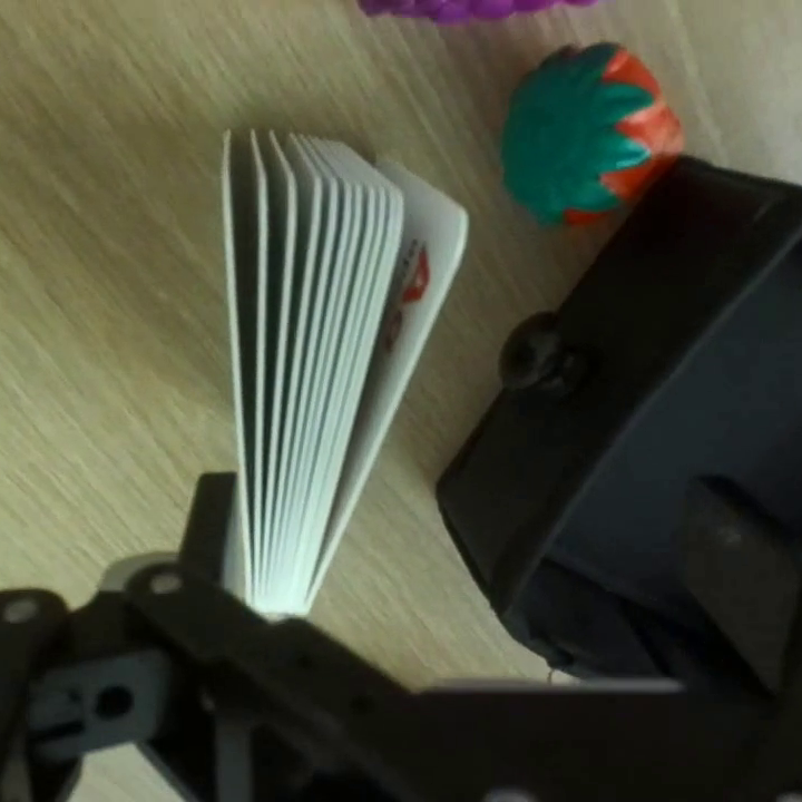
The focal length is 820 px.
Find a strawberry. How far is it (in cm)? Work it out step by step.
Location: (592, 136)
Edges: (541, 61), (620, 205)
Apparent span = √((620 - 541)² + (205 - 61)²) = 164 px
Physical span ≈ 4.2 cm
Depth = focal length · physical span / apparent span = 820 · 4.2 / 164 = 21.0 cm
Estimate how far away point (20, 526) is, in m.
0.277
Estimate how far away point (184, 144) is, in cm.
23.1
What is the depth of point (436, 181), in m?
0.241
